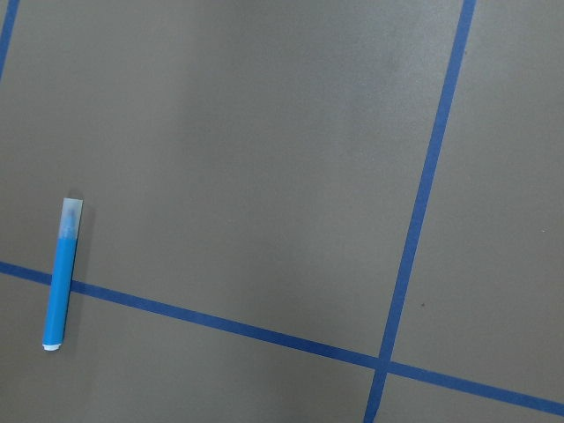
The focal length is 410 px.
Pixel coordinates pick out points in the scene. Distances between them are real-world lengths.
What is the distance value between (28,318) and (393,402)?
32.7 cm

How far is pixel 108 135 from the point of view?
0.364 meters

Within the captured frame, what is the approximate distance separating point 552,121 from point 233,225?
282mm

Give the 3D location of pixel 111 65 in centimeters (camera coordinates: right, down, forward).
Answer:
(-15.4, -13.0, 36.6)

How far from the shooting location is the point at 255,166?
35.4cm

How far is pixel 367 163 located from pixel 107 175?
9.04 inches

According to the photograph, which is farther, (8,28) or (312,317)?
(8,28)

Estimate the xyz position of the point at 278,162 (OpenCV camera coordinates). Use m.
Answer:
(-0.004, -0.041, 0.353)

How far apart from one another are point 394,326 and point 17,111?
1.270 feet

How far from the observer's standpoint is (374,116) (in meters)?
0.348

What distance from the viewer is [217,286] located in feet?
1.158

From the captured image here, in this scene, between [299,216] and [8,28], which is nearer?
[299,216]

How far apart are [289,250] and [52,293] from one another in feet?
0.682

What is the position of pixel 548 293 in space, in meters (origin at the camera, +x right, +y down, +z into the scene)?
(0.219, 0.068, 0.334)

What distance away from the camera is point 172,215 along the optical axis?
1.174ft

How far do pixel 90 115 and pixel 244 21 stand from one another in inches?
6.38

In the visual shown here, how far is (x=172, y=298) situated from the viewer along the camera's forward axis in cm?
35.5

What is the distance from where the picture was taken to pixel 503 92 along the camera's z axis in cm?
34.2

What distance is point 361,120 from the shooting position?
1.145ft

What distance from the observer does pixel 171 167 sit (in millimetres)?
359

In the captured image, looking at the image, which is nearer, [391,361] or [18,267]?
[391,361]
